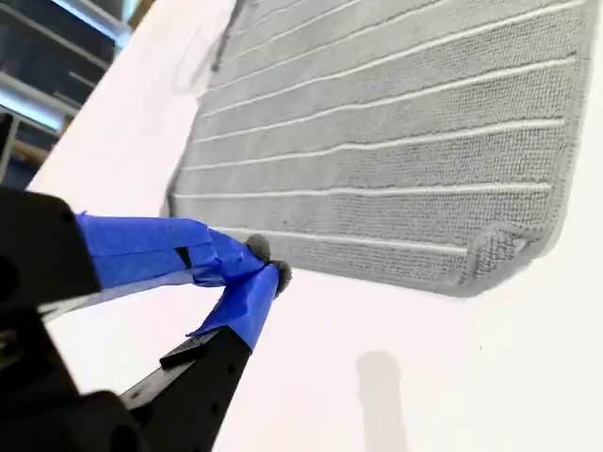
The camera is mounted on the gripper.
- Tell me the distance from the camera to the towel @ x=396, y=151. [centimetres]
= 19.6
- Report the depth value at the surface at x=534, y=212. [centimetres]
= 14.6
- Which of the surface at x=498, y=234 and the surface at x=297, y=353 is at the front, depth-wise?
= surface at x=498, y=234
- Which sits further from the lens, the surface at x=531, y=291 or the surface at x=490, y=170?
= surface at x=490, y=170
